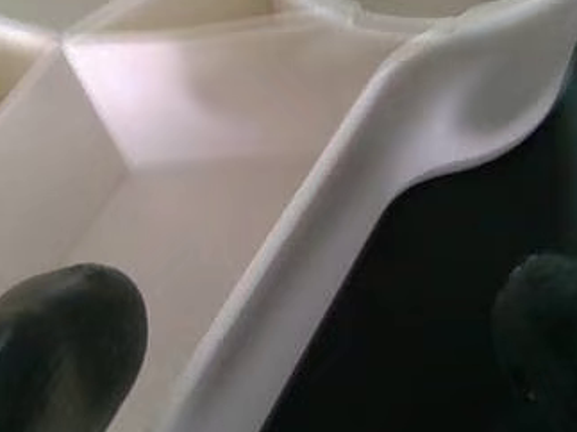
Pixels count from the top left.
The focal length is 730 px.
I want to know how far point x=106, y=370 is from point x=200, y=109. Use centimetres. A rough figure will do. Number only.
Answer: 9
Point x=574, y=284 or point x=108, y=174, which one's closer?
Answer: point x=574, y=284
What distance is there between point x=108, y=174 and point x=111, y=361 in centimetres? A rough figure will do. Number only.
Answer: 10
What distance is point x=418, y=43 from the camera at in centimetres? A rough figure will do. Number only.
Answer: 13
Range to point x=106, y=370 in centimetres? A rough figure will do. Number only.
Answer: 9
the depth at point x=218, y=372 in centimetres? A rough figure will do. Number only.
Answer: 10
So how far away from us is point x=111, y=361 in this picture in centimetres? A rough figure will do. Number only.
Answer: 9
